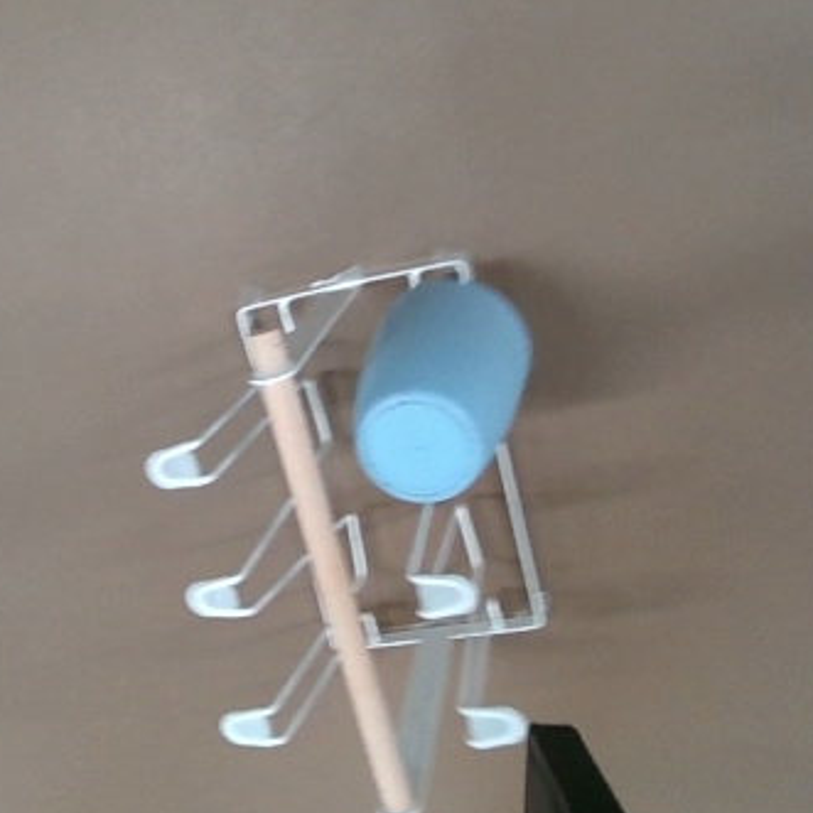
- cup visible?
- yep
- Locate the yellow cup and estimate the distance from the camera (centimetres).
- I can't find the yellow cup in this picture.
